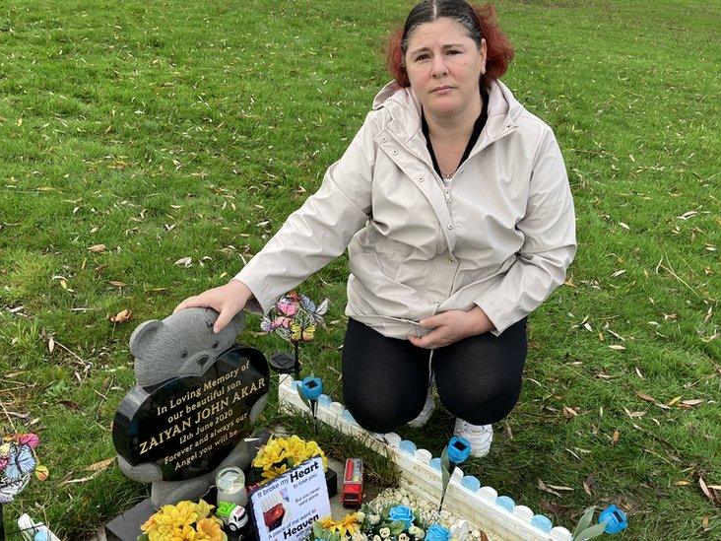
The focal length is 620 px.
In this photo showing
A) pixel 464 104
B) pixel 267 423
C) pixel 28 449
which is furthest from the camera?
pixel 267 423

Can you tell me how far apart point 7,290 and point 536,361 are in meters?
3.45

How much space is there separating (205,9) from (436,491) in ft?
36.2

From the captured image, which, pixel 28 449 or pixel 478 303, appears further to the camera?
pixel 478 303

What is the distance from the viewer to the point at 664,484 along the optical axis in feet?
10.1

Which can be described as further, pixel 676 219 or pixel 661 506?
pixel 676 219

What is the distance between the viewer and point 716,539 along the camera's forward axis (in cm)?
279

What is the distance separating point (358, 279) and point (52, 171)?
3.76 m

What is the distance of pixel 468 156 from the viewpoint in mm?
2678

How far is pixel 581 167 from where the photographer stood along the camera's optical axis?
6688mm

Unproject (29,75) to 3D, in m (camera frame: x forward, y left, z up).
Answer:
(7.48, 3.87, 2.28)

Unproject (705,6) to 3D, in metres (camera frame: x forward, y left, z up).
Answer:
(20.40, -11.84, 9.06)

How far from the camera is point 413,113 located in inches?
106

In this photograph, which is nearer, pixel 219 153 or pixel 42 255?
pixel 42 255

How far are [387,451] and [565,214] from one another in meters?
1.41

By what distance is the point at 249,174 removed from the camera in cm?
592

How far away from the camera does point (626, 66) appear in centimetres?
1089

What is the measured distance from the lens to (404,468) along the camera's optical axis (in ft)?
9.59

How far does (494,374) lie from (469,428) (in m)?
0.45

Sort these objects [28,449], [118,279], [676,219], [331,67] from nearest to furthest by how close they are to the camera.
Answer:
[28,449] < [118,279] < [676,219] < [331,67]

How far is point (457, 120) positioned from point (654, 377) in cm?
226

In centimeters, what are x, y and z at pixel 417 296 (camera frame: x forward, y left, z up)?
(284, -26, -12)

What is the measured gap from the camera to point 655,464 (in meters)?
3.18
